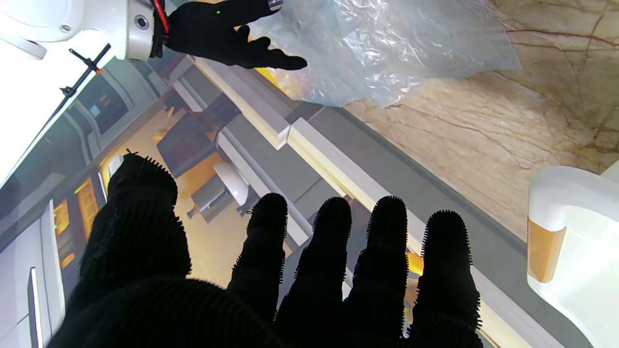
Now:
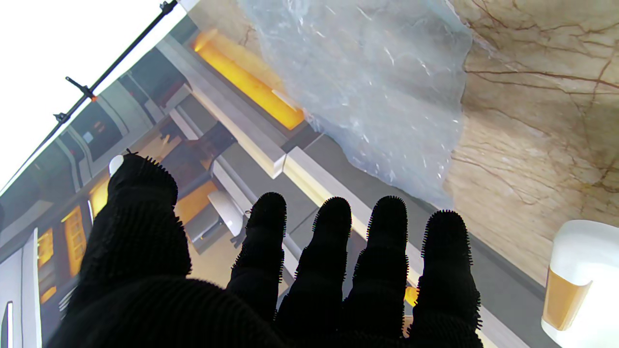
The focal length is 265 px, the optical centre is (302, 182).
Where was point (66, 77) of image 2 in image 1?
[70, 49]
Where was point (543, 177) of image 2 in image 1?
[539, 140]
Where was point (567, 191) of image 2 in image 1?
[561, 153]
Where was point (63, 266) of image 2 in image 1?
[79, 234]
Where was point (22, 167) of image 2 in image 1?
[33, 142]
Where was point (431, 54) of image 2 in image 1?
[432, 15]
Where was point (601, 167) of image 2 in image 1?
[593, 127]
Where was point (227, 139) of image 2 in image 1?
[231, 111]
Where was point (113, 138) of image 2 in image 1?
[119, 111]
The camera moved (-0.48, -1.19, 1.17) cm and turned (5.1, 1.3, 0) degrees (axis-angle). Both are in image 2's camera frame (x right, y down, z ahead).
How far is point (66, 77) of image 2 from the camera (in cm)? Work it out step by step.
Same point in image 1: (70, 49)
Lens distortion: small
With the camera's turn undone = (70, 49) rotated by (-5.1, -1.3, 0) degrees = (69, 75)
Parallax in x = 69 - 66 = 3 px, too small to triangulate
Depth by eye ≈ 98.4 cm
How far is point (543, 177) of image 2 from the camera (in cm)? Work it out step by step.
Same point in image 1: (539, 140)
Lens distortion: small
With the camera's turn undone = (539, 140) rotated by (-5.1, -1.3, 0) degrees = (526, 164)
Parallax in x = 526 - 543 = -17 px
Pixels from centre = 526 - 302 = 224 px
Depth = (focal length * move right - pixels from centre * move ahead) / parallax = (265 * (-0.48) - 224 * 1.17) / (-17) = (-127.2 - 262.08) / (-17) = -389.28 / (-17) = 22.9 cm
